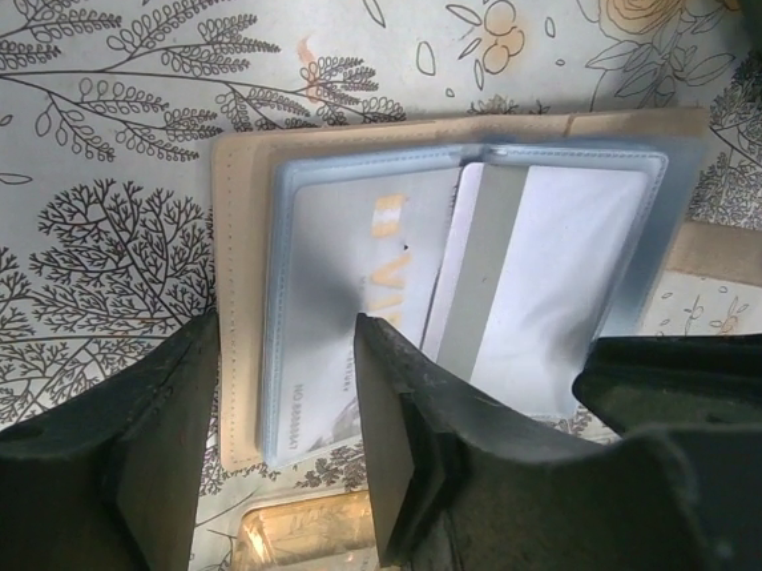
If the camera photo were rotated 180 degrees, which side of the silver VIP card at (359,237) would the beige wallet appear on: left or right? -> left
Would shifting the beige wallet to the right, in the camera's view, reduce its clearance from the silver VIP card at (359,237)? -> no
